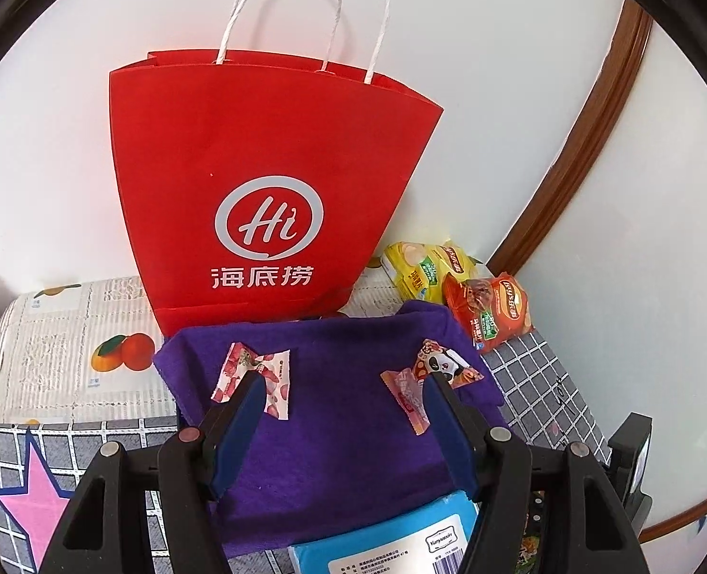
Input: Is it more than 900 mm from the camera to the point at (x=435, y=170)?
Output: No
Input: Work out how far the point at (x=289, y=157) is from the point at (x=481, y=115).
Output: ~322 mm
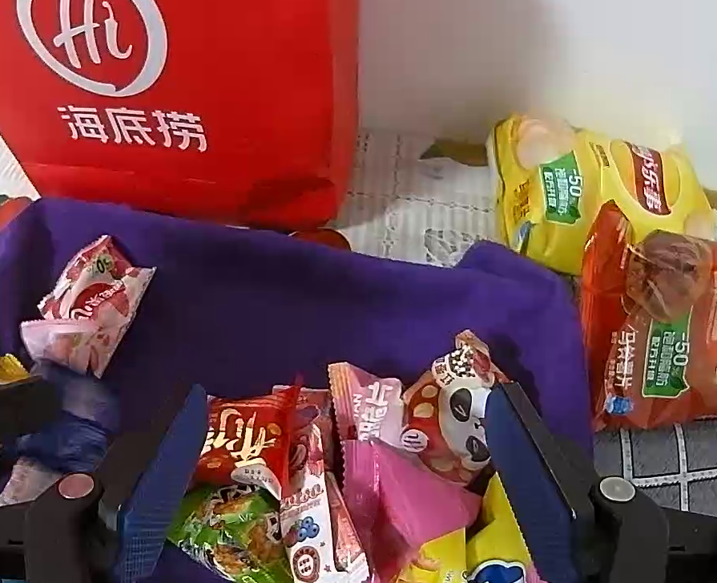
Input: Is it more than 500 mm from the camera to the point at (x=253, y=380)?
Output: No
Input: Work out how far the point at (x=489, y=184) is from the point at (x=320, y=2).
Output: ~212 mm
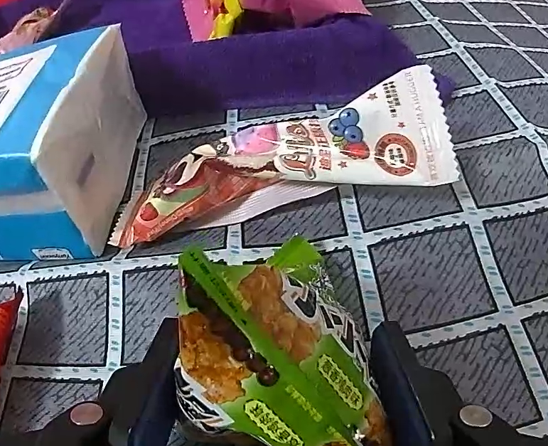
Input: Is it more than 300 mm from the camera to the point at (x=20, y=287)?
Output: No
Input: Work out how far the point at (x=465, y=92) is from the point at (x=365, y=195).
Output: ~88 mm
